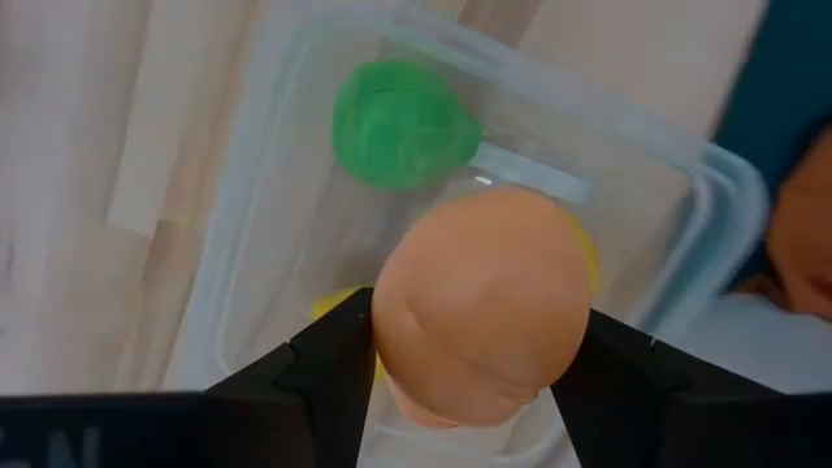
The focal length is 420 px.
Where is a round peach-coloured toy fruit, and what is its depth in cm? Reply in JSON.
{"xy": [481, 297], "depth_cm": 7.9}
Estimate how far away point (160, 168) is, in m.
0.194
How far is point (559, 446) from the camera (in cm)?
26.7
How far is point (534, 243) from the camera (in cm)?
8.1
